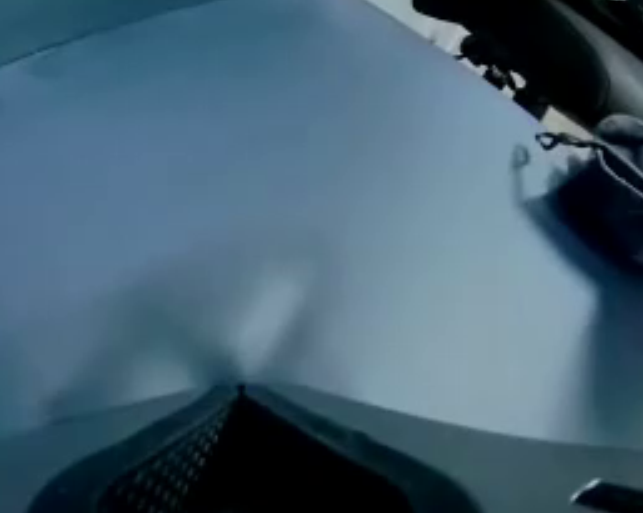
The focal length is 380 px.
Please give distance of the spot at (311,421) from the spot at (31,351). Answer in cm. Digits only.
8.2
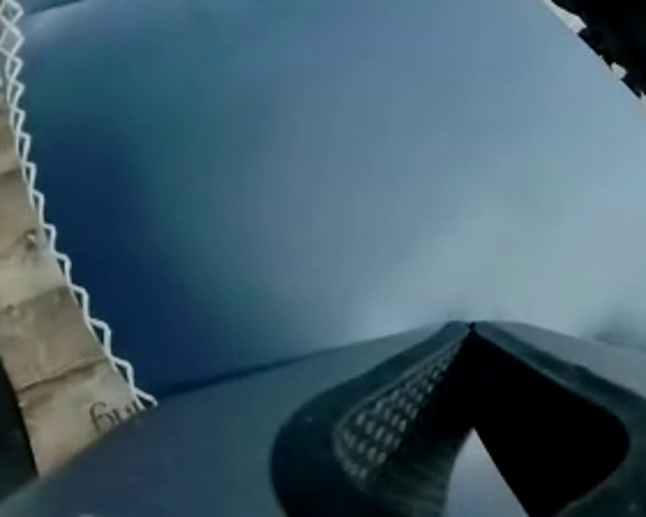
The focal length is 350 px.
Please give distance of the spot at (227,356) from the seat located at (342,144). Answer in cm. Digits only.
7.9
